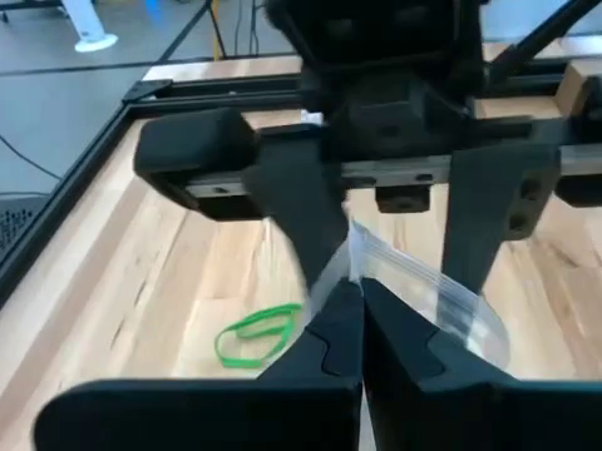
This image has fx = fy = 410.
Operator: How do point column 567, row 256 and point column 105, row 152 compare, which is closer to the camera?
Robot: Point column 567, row 256.
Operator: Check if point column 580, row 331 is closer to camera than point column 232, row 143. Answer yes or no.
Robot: No.
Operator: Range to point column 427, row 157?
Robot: 14.4 centimetres.
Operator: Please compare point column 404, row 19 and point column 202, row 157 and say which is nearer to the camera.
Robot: Point column 404, row 19.
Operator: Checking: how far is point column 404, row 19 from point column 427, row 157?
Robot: 4.8 centimetres.
